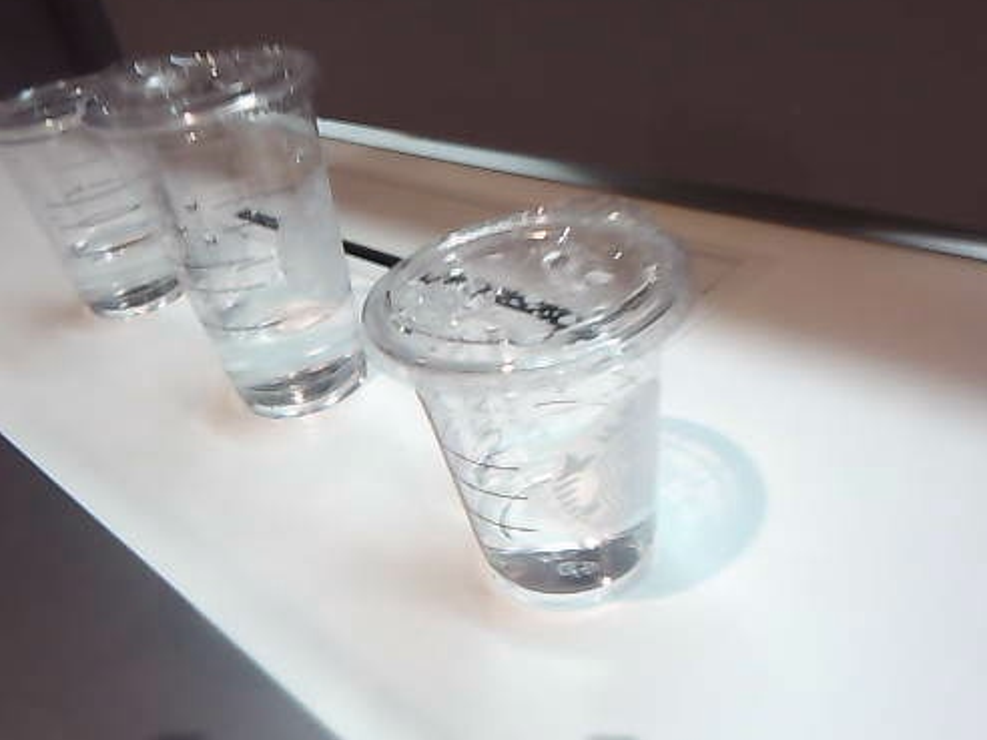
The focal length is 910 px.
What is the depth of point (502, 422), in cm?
25.2
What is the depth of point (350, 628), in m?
0.314
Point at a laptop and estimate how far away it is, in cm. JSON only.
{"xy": [59, 734], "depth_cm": 27.4}
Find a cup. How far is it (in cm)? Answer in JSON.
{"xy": [526, 323], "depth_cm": 25.0}
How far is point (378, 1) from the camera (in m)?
0.631
